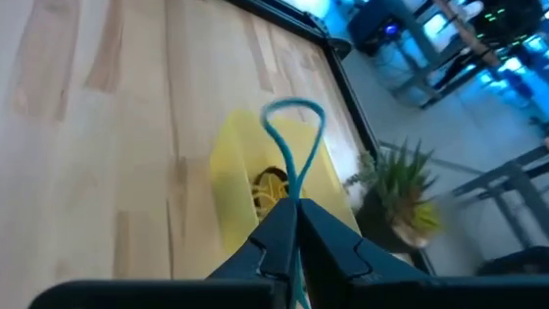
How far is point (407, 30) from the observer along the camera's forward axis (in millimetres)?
3401

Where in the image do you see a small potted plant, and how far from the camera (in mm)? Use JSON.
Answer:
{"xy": [397, 196], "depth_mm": 371}

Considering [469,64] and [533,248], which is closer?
[533,248]

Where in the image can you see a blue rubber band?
(293,144)

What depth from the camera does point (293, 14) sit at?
676mm

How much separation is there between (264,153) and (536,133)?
472.9 cm

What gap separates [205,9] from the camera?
514 millimetres

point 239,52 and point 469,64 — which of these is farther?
point 469,64

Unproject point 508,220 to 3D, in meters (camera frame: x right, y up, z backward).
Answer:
(1.938, -0.545, -2.619)

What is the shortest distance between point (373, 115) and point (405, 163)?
2504 millimetres

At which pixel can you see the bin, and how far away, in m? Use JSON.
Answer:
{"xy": [240, 168], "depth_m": 0.282}

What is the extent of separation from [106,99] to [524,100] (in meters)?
4.723

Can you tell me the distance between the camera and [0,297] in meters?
0.192

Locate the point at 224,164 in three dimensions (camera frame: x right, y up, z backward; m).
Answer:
(-0.049, -0.010, -0.312)

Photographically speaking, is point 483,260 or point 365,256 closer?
point 365,256

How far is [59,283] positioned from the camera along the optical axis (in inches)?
8.73

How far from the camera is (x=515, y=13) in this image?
2.900 m

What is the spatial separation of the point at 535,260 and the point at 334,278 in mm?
2748

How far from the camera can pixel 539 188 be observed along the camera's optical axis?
2520mm

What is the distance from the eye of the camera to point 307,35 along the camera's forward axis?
0.673 m
